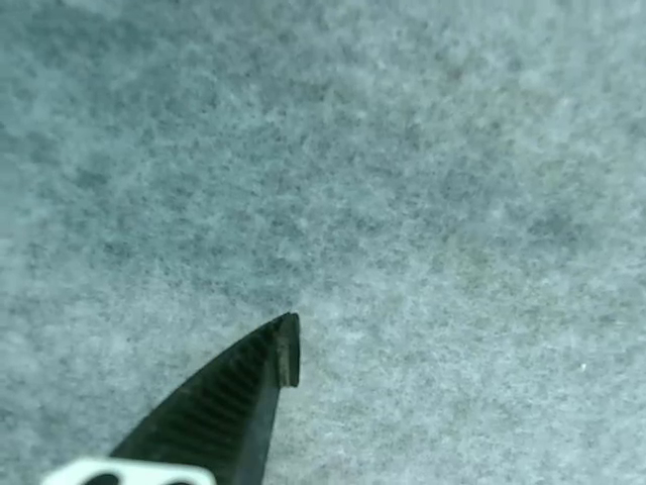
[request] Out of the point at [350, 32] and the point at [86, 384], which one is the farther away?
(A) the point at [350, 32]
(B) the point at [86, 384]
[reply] (B)
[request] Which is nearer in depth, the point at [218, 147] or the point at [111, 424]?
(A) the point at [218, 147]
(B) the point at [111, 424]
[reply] (A)
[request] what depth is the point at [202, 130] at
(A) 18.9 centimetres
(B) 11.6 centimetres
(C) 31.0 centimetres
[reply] (B)
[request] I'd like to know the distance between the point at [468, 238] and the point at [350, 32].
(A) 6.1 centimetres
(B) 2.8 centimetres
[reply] (A)
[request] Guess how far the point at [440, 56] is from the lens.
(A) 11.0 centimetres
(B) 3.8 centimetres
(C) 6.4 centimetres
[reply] (A)
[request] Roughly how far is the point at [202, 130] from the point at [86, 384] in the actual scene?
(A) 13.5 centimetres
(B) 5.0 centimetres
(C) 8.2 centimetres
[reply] (C)
